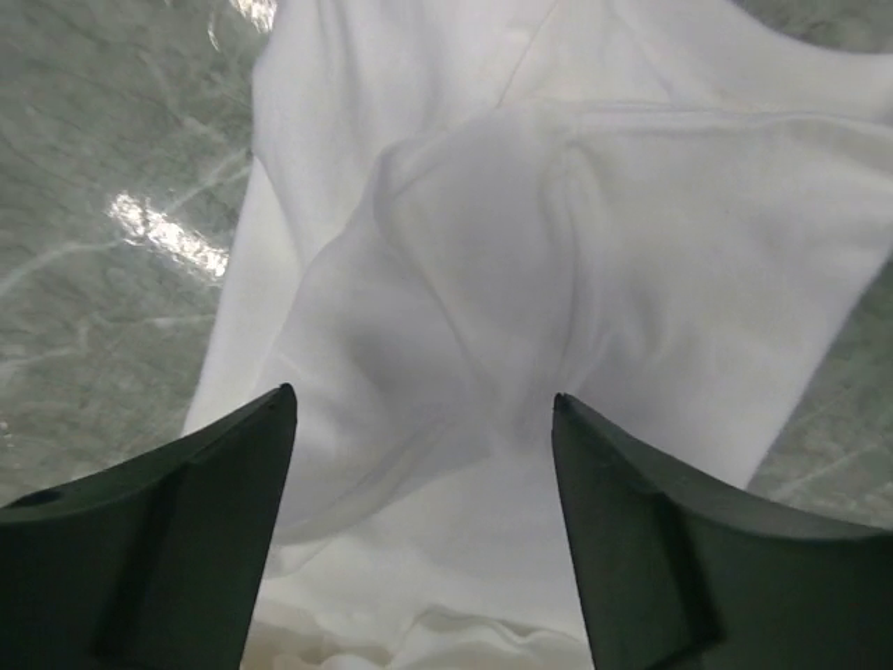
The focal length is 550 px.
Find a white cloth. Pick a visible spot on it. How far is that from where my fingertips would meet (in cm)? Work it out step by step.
Where the fingertips would meet: pixel (422, 403), depth ~ 14.9 cm
White cloth: pixel (618, 203), depth ~ 18.5 cm
Forward = object depth - fingertip depth = 18.5 - 14.9 = 3.6 cm
Right of the fingertips ~ 6.5 cm
Down from the fingertips ~ -6.4 cm
Distance = sqrt(forward**2 + right**2 + down**2) = sqrt(3.6**2 + 6.5**2 + (-6.4)**2) = 9.8 cm
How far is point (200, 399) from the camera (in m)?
0.201
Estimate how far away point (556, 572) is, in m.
0.238
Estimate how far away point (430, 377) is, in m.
0.203
